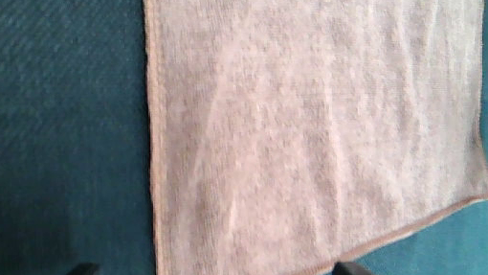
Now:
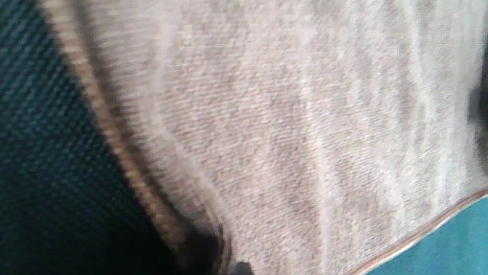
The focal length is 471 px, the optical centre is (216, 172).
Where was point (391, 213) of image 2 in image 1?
[393, 204]
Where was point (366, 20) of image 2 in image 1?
[371, 51]
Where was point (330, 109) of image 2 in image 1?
[345, 115]
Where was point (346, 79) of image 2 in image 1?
[357, 93]
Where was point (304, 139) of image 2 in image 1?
[327, 133]
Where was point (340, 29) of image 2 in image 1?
[351, 56]
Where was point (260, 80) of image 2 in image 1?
[297, 88]
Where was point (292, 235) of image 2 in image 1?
[317, 205]
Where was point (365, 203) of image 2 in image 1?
[371, 192]
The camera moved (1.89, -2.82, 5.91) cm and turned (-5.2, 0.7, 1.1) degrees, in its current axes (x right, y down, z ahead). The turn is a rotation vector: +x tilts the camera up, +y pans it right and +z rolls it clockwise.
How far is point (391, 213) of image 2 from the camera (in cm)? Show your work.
Match in image 1: (393, 204)
Lens distortion: small
With the camera's turn undone = (393, 204) rotated by (5.2, -0.7, -1.1) degrees = (386, 158)
Parallax in y = 158 - 213 = -55 px
Pixels from centre = 158 - 172 = -14 px
Depth = (focal length * move down - pixels from centre * move ahead) / parallax = (471 * (-2.82) - (-14) * 5.91) / (-55) = (-1328.22 - (-82.74)) / (-55) = -1245.48 / (-55) = 22.6 cm
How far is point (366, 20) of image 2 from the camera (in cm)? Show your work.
Match in image 1: (371, 51)
Lens distortion: small
With the camera's turn undone = (371, 51) rotated by (5.2, -0.7, -1.1) degrees = (366, 2)
Parallax in y = 2 - 20 = -18 px
Pixels from centre = 2 - 172 = -170 px
Depth = (focal length * move down - pixels from centre * move ahead) / parallax = (471 * (-2.82) - (-170) * 5.91) / (-18) = (-1328.22 - (-1004.7)) / (-18) = -323.52 / (-18) = 18.0 cm
